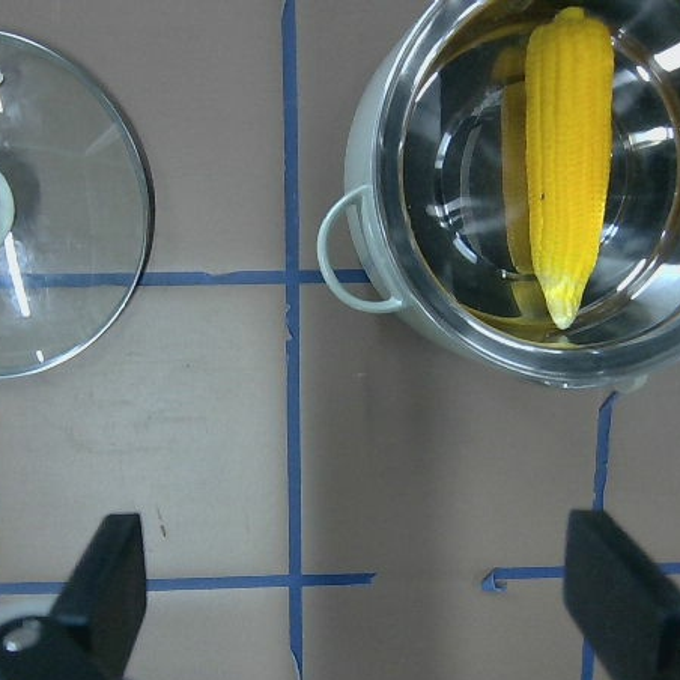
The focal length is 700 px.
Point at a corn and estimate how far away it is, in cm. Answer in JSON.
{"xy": [569, 63], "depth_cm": 40.6}
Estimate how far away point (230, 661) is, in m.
0.534
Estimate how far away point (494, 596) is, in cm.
53.8
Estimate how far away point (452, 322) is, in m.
0.388
